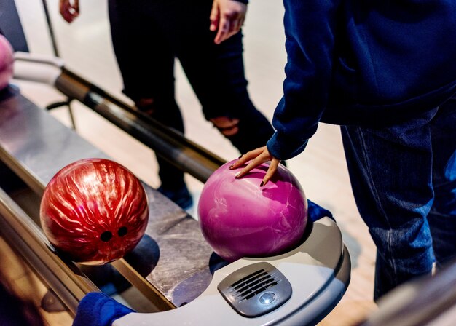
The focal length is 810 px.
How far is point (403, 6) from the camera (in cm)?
143.7
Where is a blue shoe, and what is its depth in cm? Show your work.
Position in the image: (178, 196)
Edge pixels: (158, 188), (192, 202)
Size in the image = √((192 − 158)² + (202 − 188)²) = 37 px
Actual size ≈ 11.1 cm
Distance = focal length × actual size ÷ size in the image = 810 × 11.1 ÷ 37 = 243.0 cm
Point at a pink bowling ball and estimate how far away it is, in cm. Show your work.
Position in the image: (252, 213)
Edge pixels: (198, 213), (306, 212)
Size in the image = √((306 − 198)² + (213 − 212)²) = 108 px
Actual size ≈ 21.7 cm
Distance = focal length × actual size ÷ size in the image = 810 × 21.7 ÷ 108 = 162.8 cm
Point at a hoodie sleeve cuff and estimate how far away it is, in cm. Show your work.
Position in the image: (285, 146)
Edge pixels: (266, 145), (304, 147)
Size in the image = √((304 − 266)² + (147 − 145)²) = 38 px
Actual size ≈ 7.5 cm
Distance = focal length × actual size ÷ size in the image = 810 × 7.5 ÷ 38 = 159.9 cm
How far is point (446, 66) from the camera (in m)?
1.473
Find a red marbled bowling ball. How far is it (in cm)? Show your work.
Position in the image: (94, 211)
Edge pixels: (40, 218), (147, 204)
Size in the image = √((147 − 40)² + (218 − 204)²) = 108 px
Actual size ≈ 22.7 cm
Distance = focal length × actual size ÷ size in the image = 810 × 22.7 ÷ 108 = 170.2 cm
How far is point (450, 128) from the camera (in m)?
1.679
